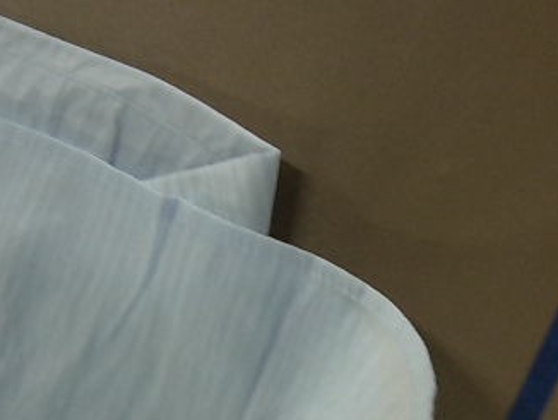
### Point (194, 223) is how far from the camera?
about 301 mm

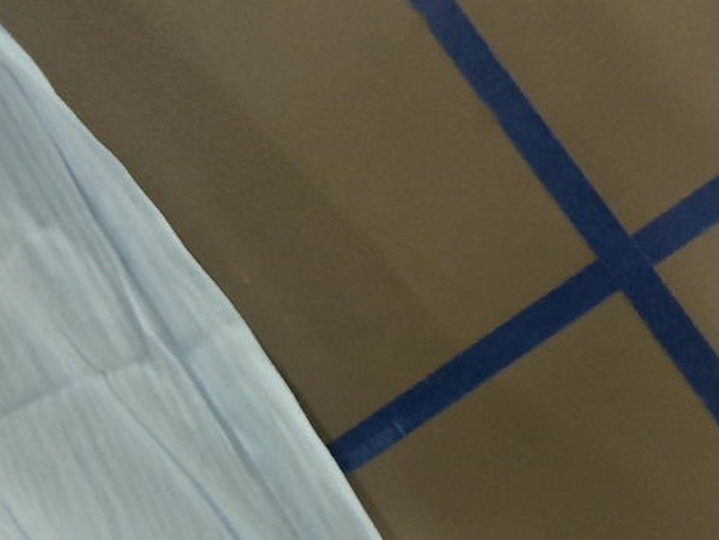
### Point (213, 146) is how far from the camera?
about 203 mm

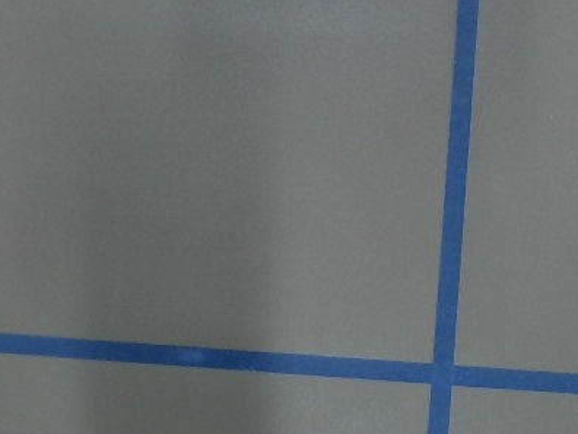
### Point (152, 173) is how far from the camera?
about 329 mm

